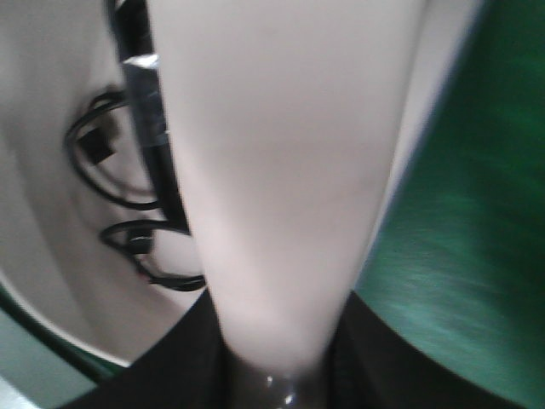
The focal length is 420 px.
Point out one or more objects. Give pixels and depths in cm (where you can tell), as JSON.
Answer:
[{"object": "cable", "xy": [140, 205]}, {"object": "broom", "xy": [289, 153], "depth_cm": 7.5}]

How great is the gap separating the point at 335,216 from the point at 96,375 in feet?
0.807

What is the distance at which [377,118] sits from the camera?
0.077m

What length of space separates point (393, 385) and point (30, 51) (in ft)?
0.617

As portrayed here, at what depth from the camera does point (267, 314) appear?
0.082 metres

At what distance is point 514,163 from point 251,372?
0.158m

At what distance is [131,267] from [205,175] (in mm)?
171

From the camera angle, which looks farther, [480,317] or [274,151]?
[480,317]

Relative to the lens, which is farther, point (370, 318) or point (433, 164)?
point (433, 164)

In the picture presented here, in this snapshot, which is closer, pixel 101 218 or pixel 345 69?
pixel 345 69

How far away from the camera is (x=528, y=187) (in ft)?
0.621

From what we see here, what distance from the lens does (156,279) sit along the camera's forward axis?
23.1cm

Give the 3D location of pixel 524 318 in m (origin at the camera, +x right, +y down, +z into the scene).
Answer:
(0.121, 0.062, 0.205)

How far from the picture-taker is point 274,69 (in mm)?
71

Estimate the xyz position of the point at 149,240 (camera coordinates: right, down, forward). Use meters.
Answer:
(-0.068, 0.028, 0.231)

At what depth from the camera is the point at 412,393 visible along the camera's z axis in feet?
0.199

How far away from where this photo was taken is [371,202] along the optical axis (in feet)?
0.273

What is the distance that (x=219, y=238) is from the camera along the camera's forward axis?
0.271 ft
